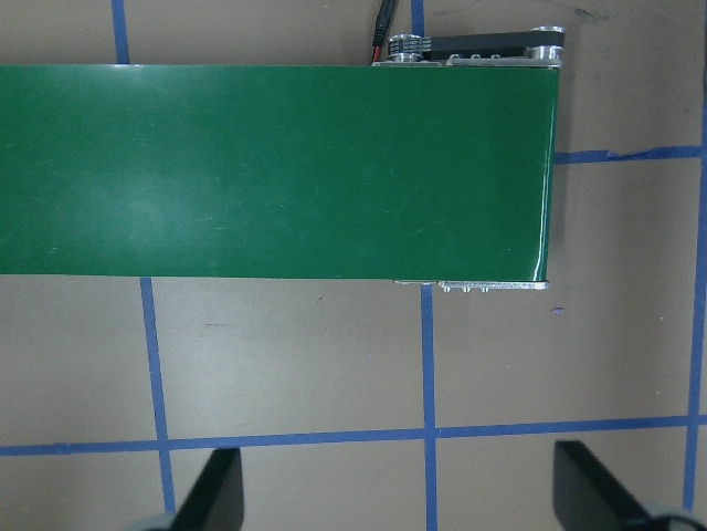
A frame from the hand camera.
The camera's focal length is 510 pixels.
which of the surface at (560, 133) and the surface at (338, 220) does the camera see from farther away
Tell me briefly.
Looks like the surface at (560, 133).
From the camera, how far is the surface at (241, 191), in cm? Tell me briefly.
Maybe 36.1 cm.
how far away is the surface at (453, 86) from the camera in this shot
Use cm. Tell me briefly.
Looks like 34.8 cm.
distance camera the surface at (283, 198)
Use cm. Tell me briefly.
It's about 36.1 cm away.
